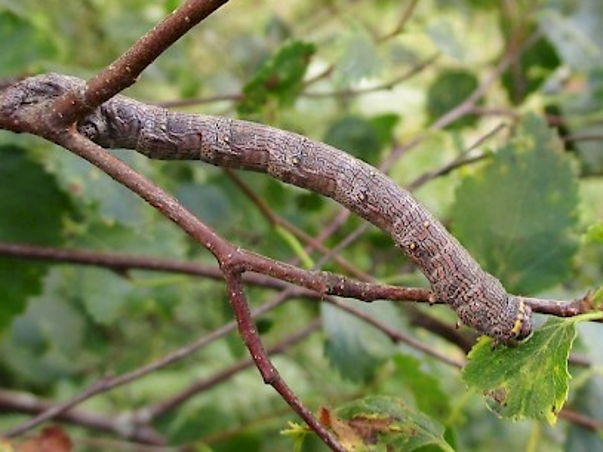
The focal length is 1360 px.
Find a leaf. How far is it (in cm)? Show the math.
Pixel: (522, 211)
Edge pixels: (516, 289), (529, 114)
Span in the image = sqrt((529 - 516)^2 + (289 - 114)^2) = 175 px
Real span ≈ 2.5 cm
Distance from the camera = focal length * real span / span in the image = 1360 * 2.5 / 175 = 19.4 cm
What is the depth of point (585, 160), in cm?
25.0
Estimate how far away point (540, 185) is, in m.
0.193
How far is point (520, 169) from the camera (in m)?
0.194
